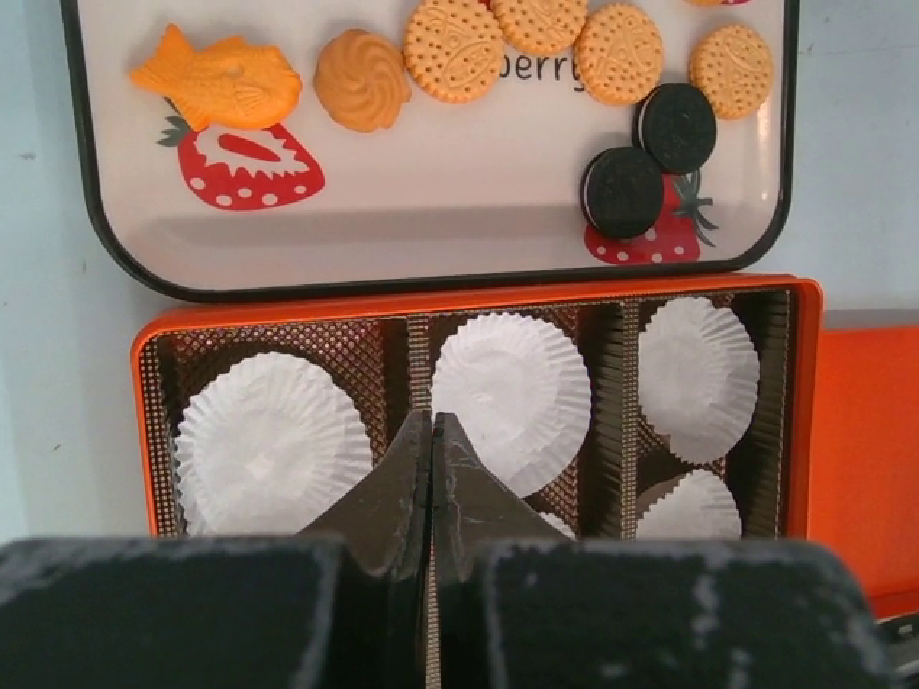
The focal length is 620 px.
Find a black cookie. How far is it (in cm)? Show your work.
Pixel: (677, 124)
Opposite edges: (648, 98), (708, 158)
Span in pixels = sqrt((708 - 648)^2 + (158 - 98)^2) = 85 px
Real span ≈ 4.6 cm
Depth = focal length * real span / span in pixels = 620 * 4.6 / 85 = 33.6 cm
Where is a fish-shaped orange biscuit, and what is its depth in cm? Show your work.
Pixel: (229, 83)
Opposite edges: (134, 68), (297, 98)
Span in pixels = sqrt((297 - 134)^2 + (98 - 68)^2) = 166 px
Real span ≈ 6.3 cm
Depth = focal length * real span / span in pixels = 620 * 6.3 / 166 = 23.5 cm
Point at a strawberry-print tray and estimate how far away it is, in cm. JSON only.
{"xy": [293, 209], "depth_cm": 27.5}
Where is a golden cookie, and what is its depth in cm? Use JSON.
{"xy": [455, 39], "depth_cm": 27.9}
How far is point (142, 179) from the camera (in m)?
0.252
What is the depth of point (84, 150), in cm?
23.2
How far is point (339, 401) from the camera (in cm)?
28.4
